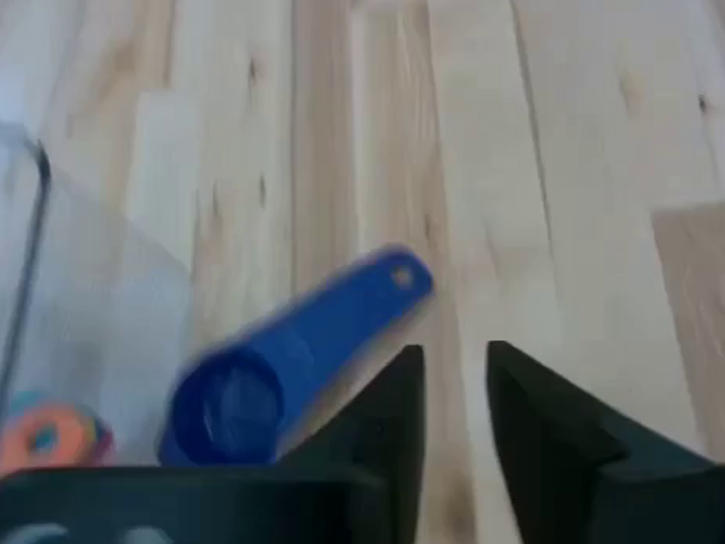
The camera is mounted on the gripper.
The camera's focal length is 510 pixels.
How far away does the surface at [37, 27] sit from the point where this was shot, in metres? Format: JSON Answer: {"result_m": 0.362}
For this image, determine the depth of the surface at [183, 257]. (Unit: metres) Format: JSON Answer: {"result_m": 0.271}
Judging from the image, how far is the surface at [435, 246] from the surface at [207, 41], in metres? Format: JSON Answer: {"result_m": 0.196}
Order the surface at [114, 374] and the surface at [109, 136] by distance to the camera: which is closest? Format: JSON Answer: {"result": "surface at [114, 374]"}
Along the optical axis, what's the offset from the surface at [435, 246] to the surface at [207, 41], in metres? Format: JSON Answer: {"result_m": 0.080}
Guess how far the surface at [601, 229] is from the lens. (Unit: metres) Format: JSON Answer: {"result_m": 0.216}
